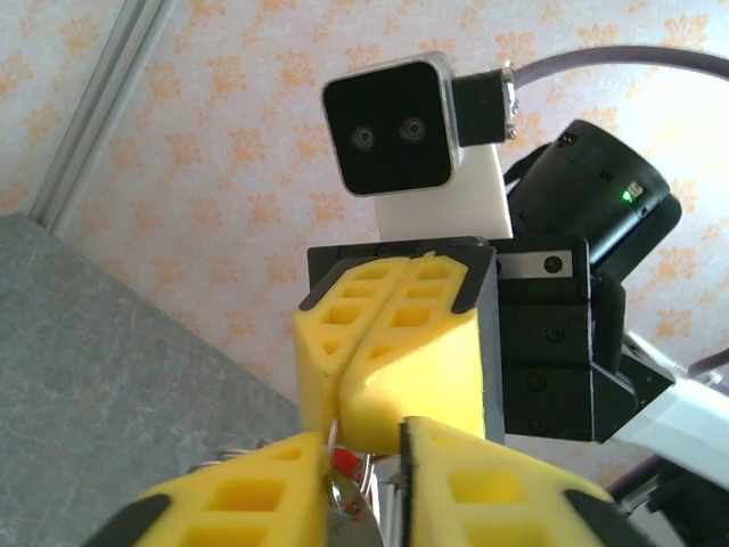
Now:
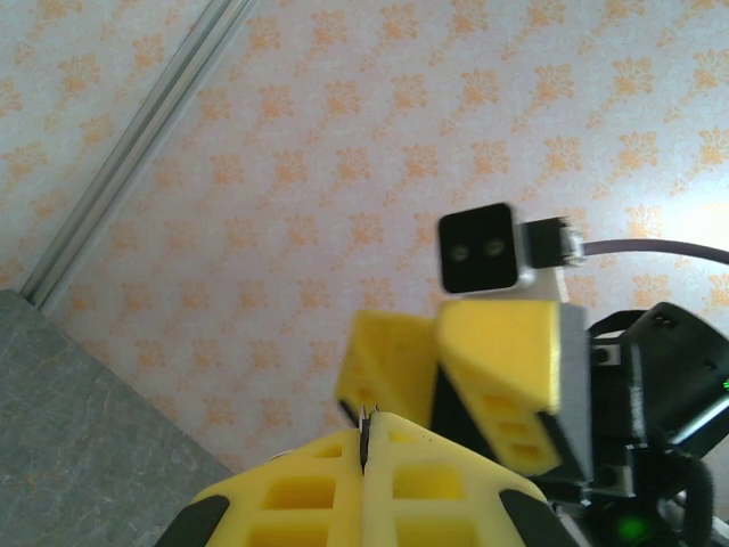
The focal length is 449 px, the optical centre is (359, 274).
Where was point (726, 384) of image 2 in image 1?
moved
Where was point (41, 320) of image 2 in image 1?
[56, 243]
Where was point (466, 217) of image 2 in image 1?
moved
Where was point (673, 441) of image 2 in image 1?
moved
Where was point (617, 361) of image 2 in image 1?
moved
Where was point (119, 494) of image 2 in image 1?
[157, 404]
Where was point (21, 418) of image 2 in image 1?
[56, 340]
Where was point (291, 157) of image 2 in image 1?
[296, 58]
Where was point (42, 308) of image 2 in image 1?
[54, 229]
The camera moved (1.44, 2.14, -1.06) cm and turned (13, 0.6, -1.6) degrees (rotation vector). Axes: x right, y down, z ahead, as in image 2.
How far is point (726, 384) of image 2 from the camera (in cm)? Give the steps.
Match in image 1: it moved, so can't triangulate
Depth: about 21.3 cm
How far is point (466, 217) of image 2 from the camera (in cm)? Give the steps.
Match in image 1: it moved, so can't triangulate
Depth: about 22.4 cm
